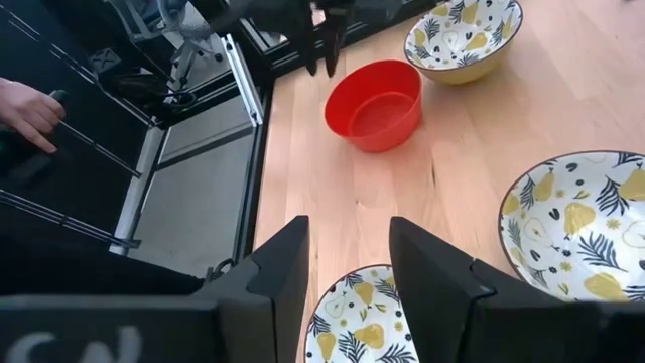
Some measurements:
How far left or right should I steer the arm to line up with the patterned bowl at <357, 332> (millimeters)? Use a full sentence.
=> I need to move sideways to line up with the patterned bowl at <357, 332>, and the move is 22 millimeters right.
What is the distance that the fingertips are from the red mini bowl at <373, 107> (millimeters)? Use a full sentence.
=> The red mini bowl at <373, 107> sits 372 millimeters from the gripper's fingertips.
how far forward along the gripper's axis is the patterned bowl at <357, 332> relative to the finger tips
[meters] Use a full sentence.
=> The forward offset of the patterned bowl at <357, 332> from the gripper's fingertips along the gripper's pointing direction is 0.127 meters.
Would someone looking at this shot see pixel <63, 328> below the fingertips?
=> Yes.
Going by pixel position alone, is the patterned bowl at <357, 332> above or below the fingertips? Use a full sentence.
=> The patterned bowl at <357, 332> appears below the fingertips in the image.
